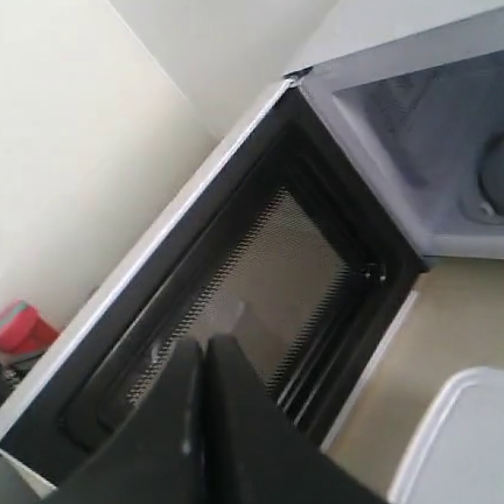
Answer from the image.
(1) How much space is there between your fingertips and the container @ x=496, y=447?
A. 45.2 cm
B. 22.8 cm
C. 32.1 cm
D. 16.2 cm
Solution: C. 32.1 cm
